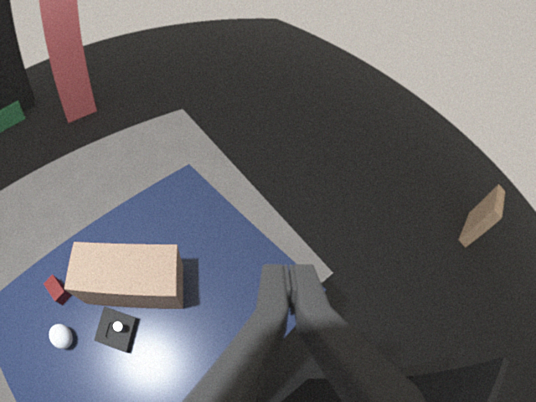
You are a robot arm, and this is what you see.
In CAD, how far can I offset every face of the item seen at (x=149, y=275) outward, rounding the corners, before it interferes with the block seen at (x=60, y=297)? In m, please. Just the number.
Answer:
0.035
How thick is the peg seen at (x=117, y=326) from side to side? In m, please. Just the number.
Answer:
0.014
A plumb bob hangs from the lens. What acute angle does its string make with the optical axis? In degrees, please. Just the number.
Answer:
39
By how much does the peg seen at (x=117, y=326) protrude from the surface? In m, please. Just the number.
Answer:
0.024
